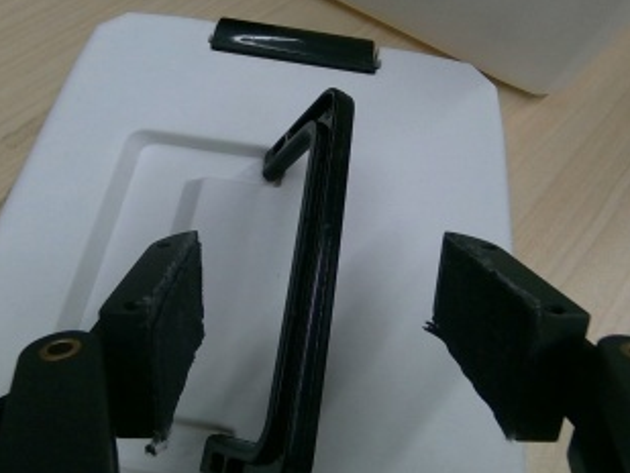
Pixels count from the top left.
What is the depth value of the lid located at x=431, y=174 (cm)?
17.0

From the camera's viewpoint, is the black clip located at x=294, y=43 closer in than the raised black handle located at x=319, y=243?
no

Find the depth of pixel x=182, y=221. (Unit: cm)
15.4

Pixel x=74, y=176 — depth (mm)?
153

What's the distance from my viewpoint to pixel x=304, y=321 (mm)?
96

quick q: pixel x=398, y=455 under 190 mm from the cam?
yes

